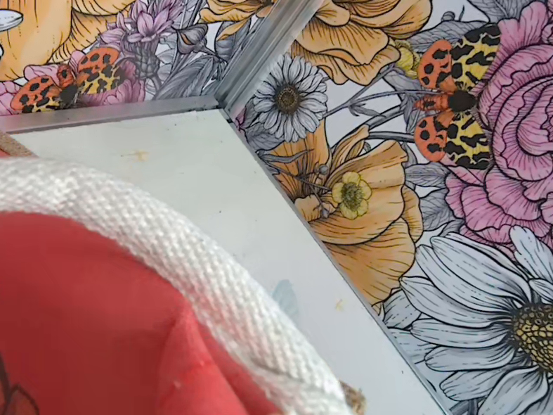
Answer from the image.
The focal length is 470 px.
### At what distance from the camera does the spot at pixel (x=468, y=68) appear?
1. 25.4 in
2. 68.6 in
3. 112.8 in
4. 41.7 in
1.

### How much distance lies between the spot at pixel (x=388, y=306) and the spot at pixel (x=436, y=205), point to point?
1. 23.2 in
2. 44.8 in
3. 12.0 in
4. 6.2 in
4.

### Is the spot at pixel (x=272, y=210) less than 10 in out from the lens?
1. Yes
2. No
2.

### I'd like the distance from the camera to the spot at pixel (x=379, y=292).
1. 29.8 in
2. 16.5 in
1.

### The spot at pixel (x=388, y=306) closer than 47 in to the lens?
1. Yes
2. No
1.

